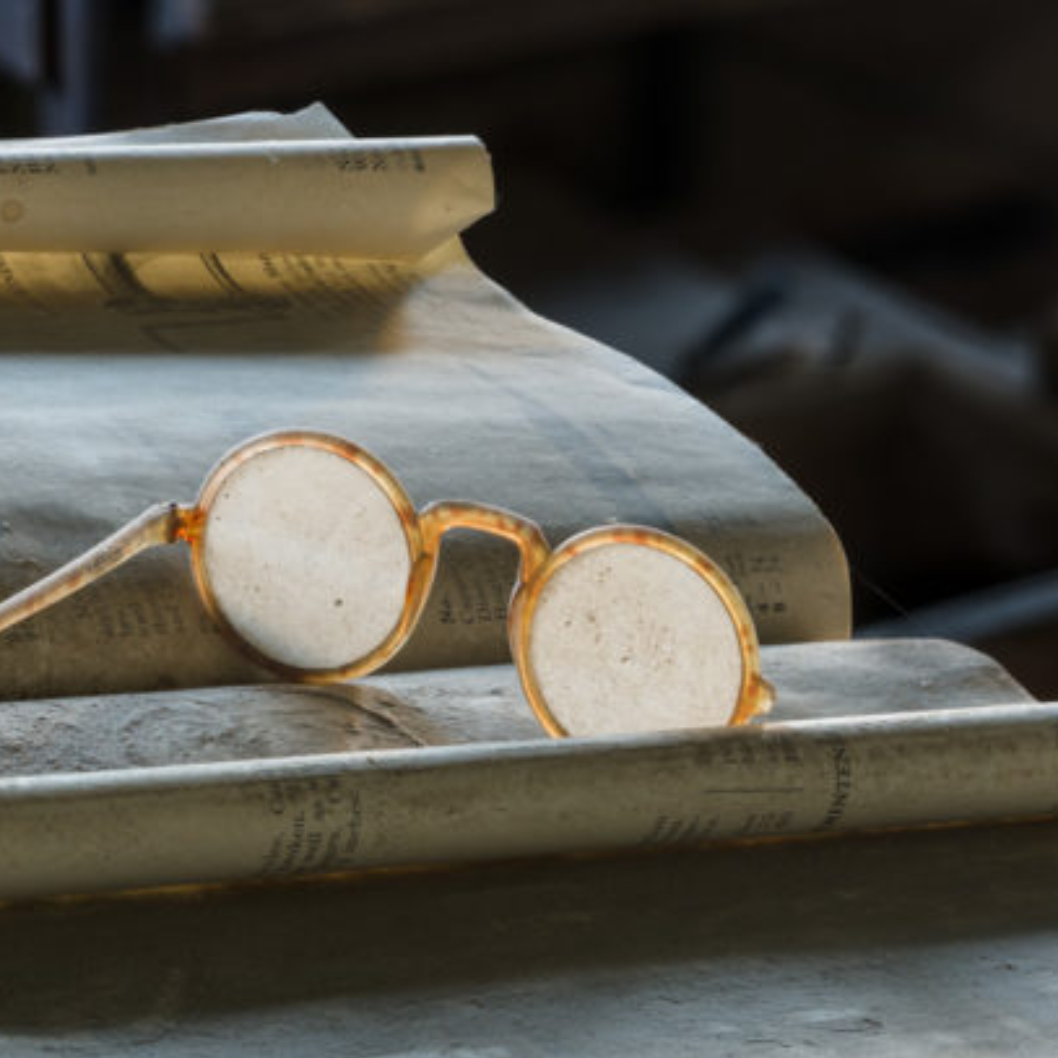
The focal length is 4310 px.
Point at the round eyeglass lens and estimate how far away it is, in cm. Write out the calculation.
Location: (305, 557)
Edges: (256, 456), (357, 658)
Apparent size = sqrt((357 - 256)^2 + (658 - 456)^2) = 226 px
Physical size: about 4.3 cm
Distance from the camera = focal length * physical size / apparent size = 4310 * 4.3 / 226 = 82.0 cm
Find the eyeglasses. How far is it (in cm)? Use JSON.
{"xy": [373, 580], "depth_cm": 81.9}
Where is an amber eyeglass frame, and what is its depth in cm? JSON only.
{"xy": [409, 612], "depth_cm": 82.0}
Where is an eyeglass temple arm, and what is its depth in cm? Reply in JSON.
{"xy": [16, 612], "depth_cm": 77.9}
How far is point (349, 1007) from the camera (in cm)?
69.8
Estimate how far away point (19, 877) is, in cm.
70.6
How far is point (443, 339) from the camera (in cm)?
100.1
